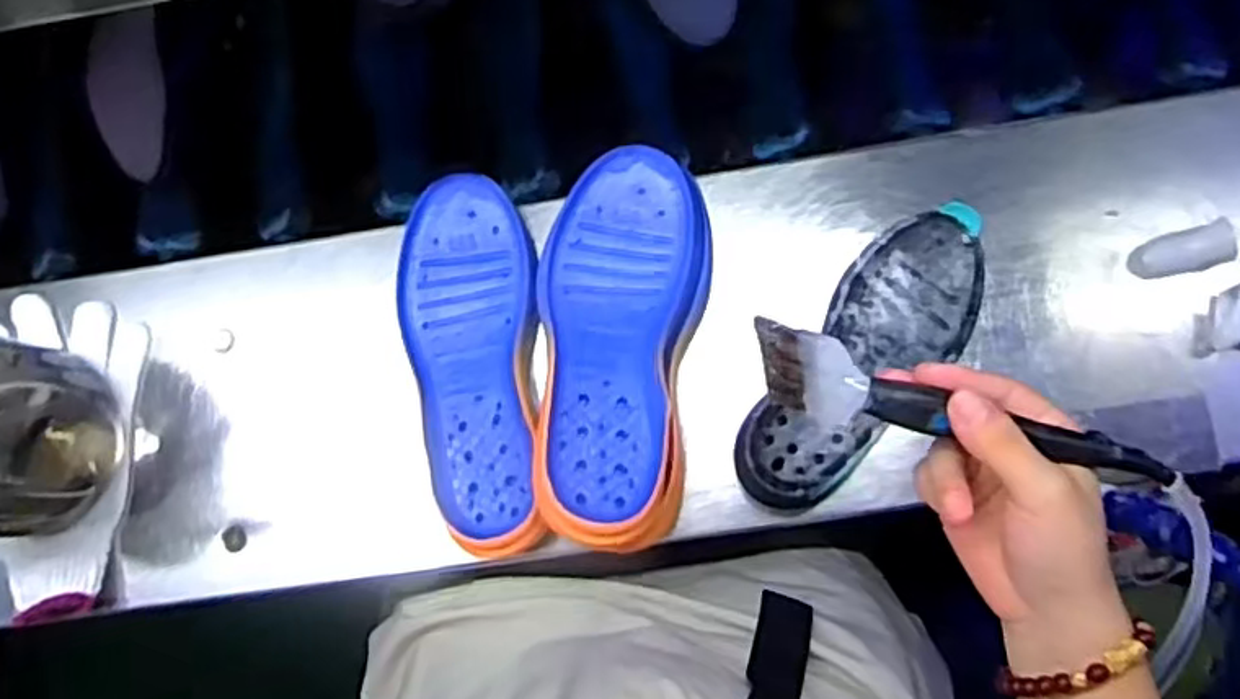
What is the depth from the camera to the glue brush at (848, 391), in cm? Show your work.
Opposite edges: (754, 328), (1174, 482)
Real size across the view ≈ 18.2 cm
Size in pixels = √((1174 - 754)² + (482 - 328)²) = 447 px
Focal length ≈ 960 px
Depth = focal length · real size / size in pixels = 960 · 18.2 / 447 = 39.1 cm
